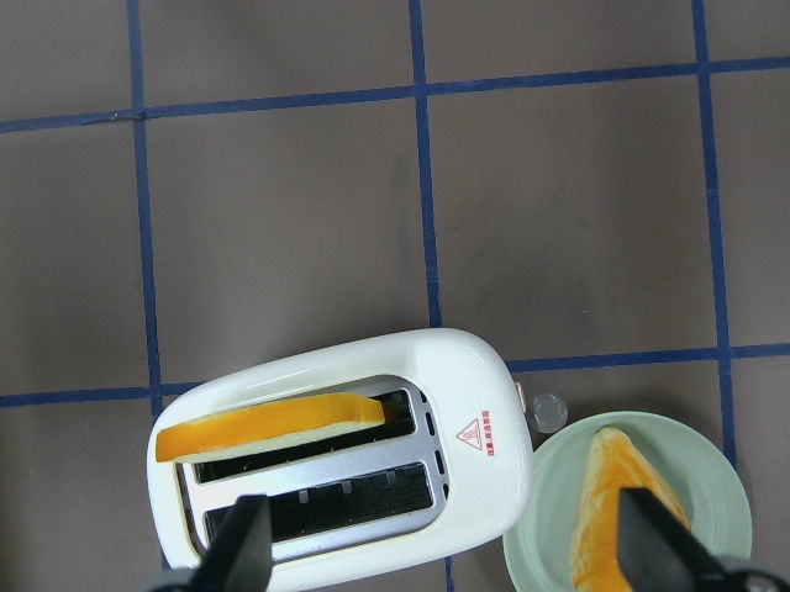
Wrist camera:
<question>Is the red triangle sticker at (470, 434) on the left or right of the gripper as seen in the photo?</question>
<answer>right</answer>
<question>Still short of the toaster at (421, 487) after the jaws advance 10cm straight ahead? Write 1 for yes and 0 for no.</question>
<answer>1</answer>
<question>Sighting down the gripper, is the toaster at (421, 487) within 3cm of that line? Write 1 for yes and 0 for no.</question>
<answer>0</answer>
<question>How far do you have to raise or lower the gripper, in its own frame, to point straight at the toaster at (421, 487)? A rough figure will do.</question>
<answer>7cm down</answer>
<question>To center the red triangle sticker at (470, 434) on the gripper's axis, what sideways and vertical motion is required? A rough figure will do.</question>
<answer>3cm to the right / 3cm down</answer>
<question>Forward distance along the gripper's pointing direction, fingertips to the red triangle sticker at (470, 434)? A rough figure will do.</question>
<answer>approx. 16cm</answer>
